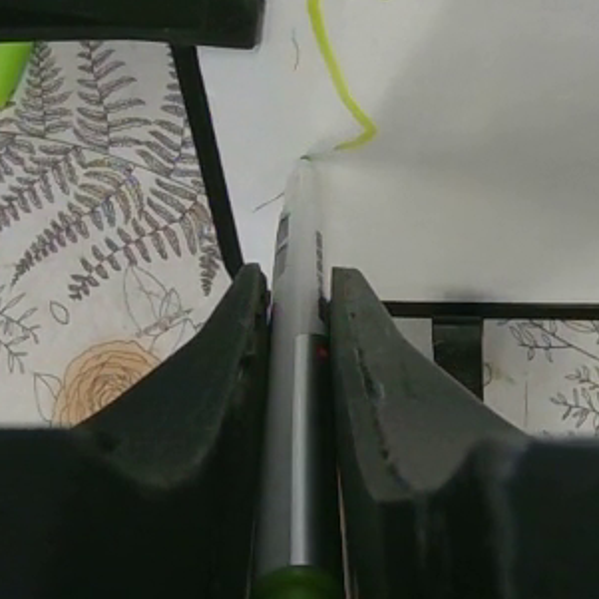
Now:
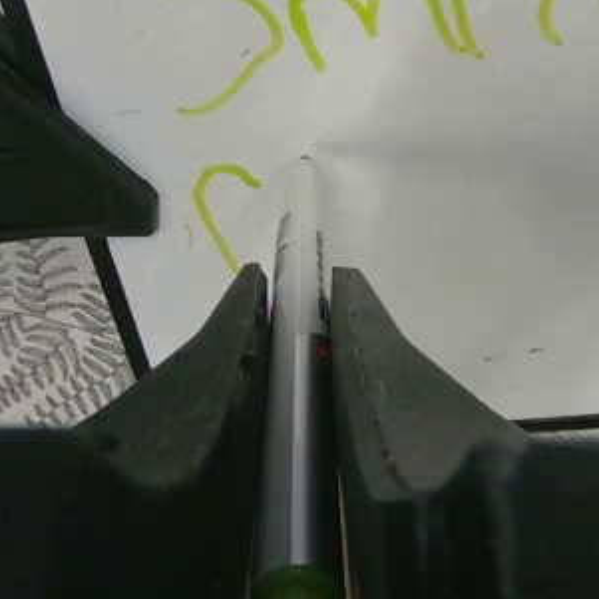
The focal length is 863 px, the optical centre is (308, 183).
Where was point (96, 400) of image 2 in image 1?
[162, 247]
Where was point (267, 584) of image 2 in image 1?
on the gripper
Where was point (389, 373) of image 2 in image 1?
on the gripper
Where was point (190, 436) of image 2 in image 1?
on the gripper
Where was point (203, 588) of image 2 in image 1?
on the gripper
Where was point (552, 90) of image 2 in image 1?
out of view
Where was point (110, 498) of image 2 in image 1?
on the gripper
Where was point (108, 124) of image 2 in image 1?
out of view
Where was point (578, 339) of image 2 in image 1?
out of view
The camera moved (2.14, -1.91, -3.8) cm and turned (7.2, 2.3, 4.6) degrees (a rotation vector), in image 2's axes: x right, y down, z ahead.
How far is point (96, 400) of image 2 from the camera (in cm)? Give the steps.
In image 1: (162, 247)
Lens distortion: small
Corrected for the turn = (162, 247) rotated by (-7.2, -2.3, -4.6) degrees = (133, 372)
Parallax in x = 133 − 96 = 37 px
Pixels from centre = 133 − 308 = -175 px
Depth = (focal length × move right − pixels from centre × move ahead) ÷ parallax = (863 × 2.14 − (-175) × (-3.8)) ÷ 37 = (1846.82 − 665) ÷ 37 = 1181.82 ÷ 37 = 31.9 cm
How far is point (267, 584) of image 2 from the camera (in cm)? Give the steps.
In image 1: it moves with the camera, so can't triangulate
Depth by eye ≈ 8.1 cm
